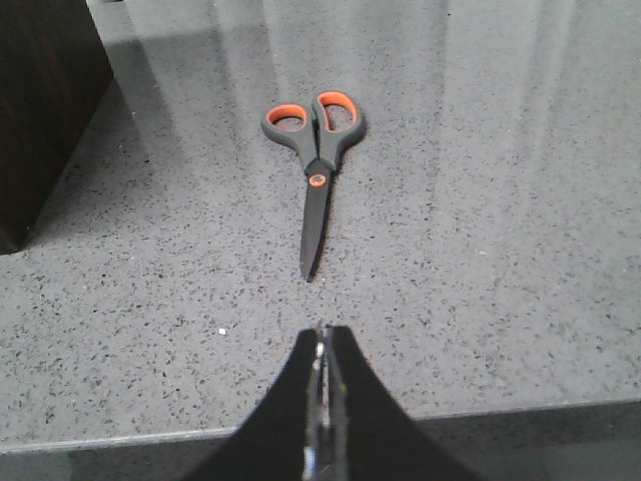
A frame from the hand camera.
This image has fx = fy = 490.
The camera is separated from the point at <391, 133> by 370 mm.
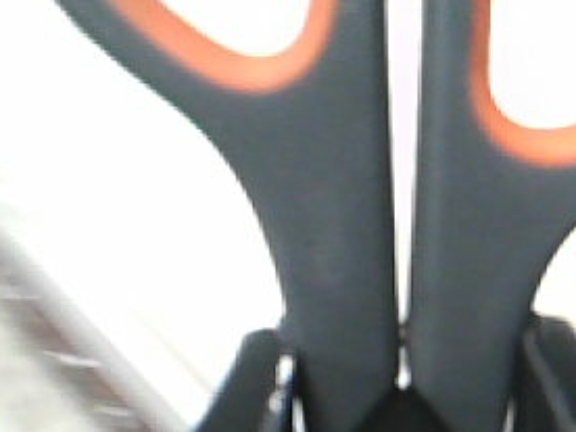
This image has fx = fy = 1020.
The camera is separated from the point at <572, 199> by 96 mm.
